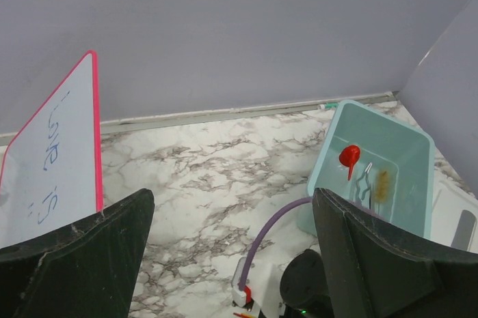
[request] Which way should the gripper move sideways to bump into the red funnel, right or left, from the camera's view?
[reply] right
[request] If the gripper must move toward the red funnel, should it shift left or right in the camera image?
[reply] right
